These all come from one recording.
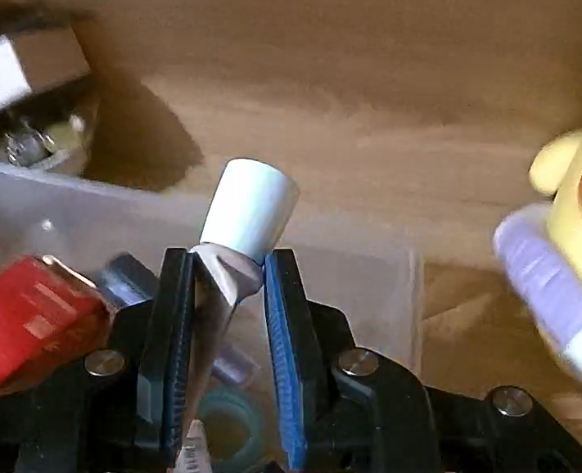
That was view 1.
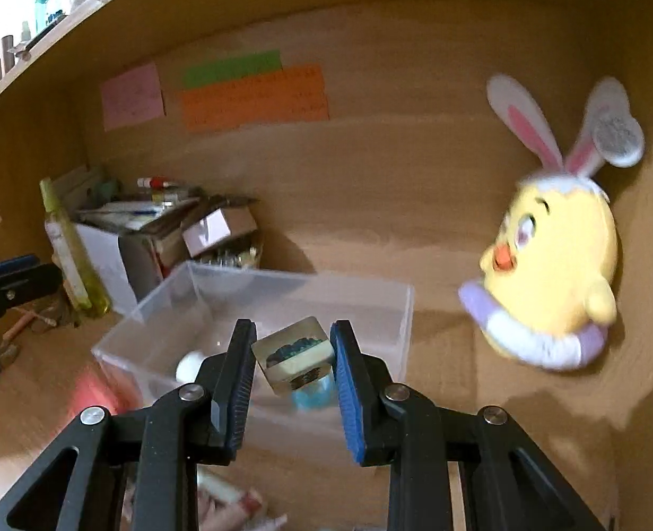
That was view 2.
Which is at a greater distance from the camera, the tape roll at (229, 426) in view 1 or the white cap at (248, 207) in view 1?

tape roll

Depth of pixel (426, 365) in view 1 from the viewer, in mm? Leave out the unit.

255

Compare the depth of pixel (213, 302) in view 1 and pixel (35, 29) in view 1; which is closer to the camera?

pixel (213, 302) in view 1

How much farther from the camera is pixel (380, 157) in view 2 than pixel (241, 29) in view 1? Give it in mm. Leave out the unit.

81

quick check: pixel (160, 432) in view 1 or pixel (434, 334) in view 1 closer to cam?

pixel (160, 432) in view 1

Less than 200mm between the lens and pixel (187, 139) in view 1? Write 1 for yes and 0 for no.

0

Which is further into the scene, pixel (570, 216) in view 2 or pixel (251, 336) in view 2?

pixel (570, 216) in view 2

